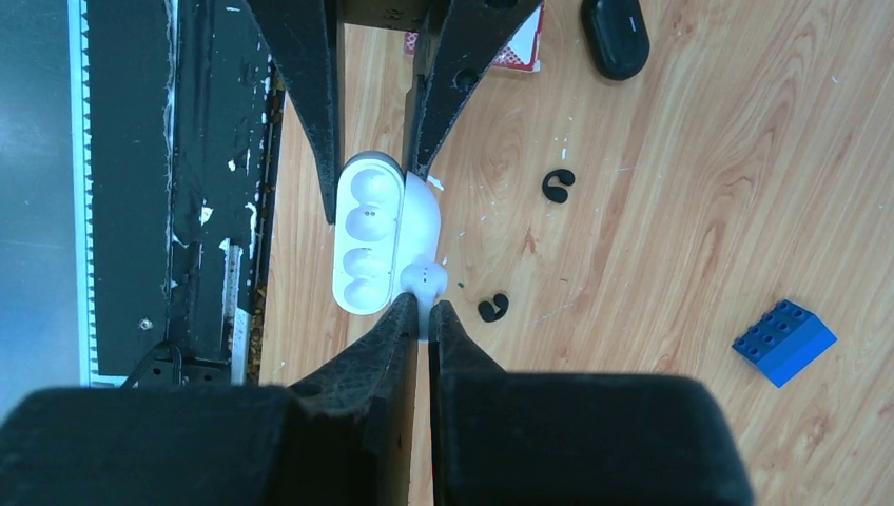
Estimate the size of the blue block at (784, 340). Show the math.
Physical size ≈ 6.3 cm
Edges: (755, 367), (814, 315)
Size in the image = √((814 − 755)² + (367 − 315)²) = 79 px
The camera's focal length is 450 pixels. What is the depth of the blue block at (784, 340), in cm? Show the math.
Distance from the camera = focal length × physical size / size in the image = 450 × 6.3 / 79 = 35.9 cm
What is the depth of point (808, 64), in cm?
34.4
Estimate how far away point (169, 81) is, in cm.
30.8
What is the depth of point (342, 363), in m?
0.090
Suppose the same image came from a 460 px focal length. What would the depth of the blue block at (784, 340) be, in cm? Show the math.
Distance from the camera = focal length × physical size / size in the image = 460 × 6.3 / 79 = 36.7 cm
